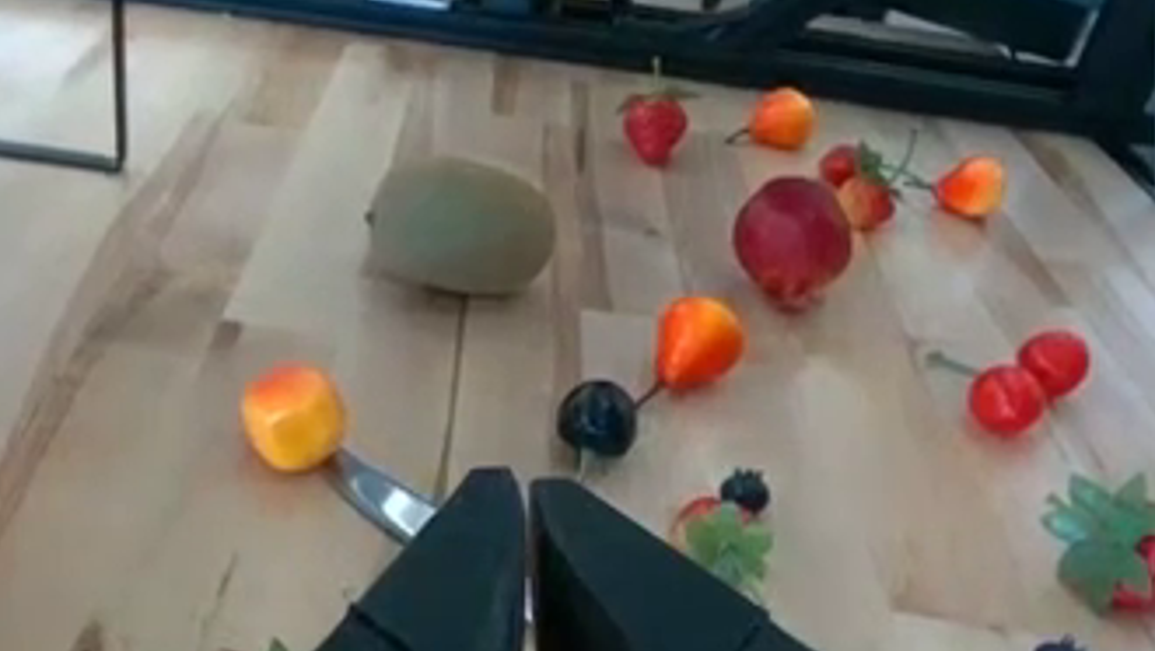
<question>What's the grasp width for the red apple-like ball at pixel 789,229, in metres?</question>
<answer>0.046 metres.</answer>
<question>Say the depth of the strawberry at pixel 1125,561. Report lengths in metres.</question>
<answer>0.326 metres.</answer>
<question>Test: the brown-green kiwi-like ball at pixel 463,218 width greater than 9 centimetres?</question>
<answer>No.</answer>
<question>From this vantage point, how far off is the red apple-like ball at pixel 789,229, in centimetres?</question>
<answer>45.1 centimetres.</answer>
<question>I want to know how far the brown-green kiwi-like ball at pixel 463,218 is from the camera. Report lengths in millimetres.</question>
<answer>424 millimetres.</answer>
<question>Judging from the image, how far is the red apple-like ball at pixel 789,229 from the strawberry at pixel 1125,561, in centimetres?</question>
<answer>17.4 centimetres.</answer>
